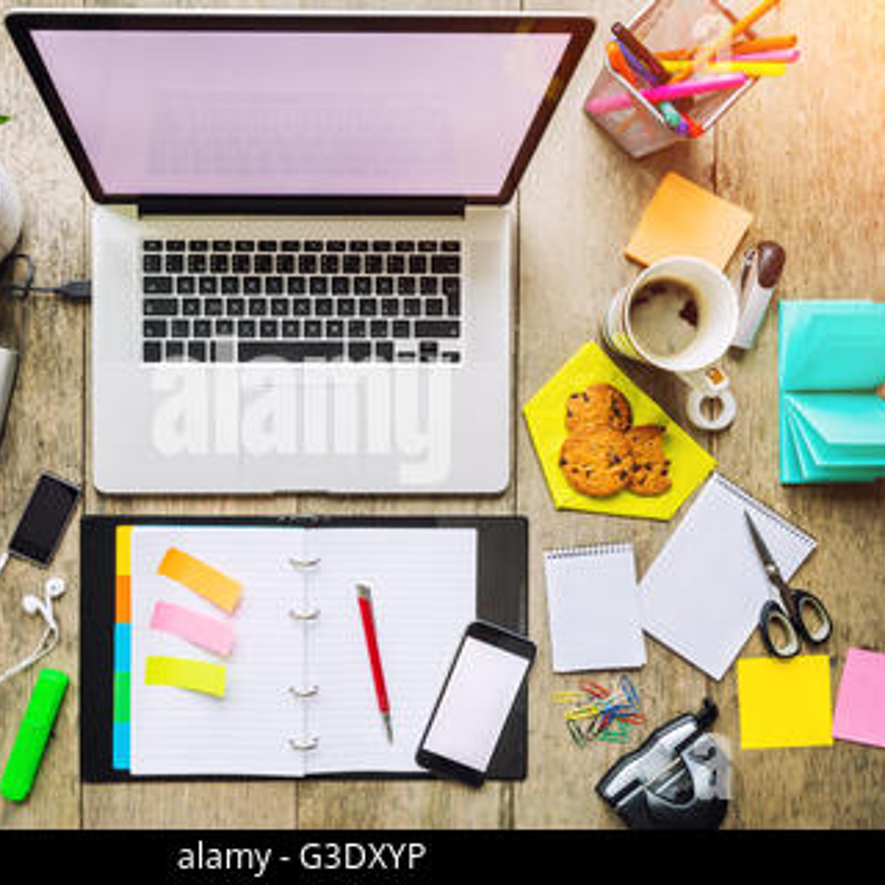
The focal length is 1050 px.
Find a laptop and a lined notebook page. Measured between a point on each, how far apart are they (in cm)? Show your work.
Laptop: at (300, 239), depth ≈ 88.1 cm
Lined notebook page: at (247, 667), depth ≈ 90.9 cm
Difference in the image plane ≈ 36.9 cm
Depth difference = 90.9 - 88.1 = 2.8 cm
Straight-line distance = √(difference in the image plane² + depth difference²) = √(36.9² + 2.8²) = 37.0 cm
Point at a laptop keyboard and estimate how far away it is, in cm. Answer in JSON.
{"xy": [302, 300], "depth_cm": 87.8}
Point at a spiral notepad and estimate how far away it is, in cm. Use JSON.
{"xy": [717, 576], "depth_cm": 91.1}
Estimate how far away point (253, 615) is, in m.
0.909
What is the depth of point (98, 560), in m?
0.907
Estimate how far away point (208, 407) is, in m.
0.878
